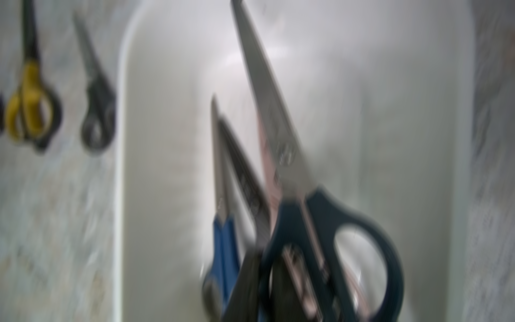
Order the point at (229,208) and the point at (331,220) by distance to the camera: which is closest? the point at (331,220)
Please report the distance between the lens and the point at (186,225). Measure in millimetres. about 149 mm
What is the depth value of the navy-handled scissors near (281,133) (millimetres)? about 95 mm
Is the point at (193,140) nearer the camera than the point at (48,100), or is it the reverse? the point at (193,140)
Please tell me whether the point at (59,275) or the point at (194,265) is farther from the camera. the point at (59,275)
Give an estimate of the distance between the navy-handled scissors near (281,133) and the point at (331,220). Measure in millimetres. about 49 mm
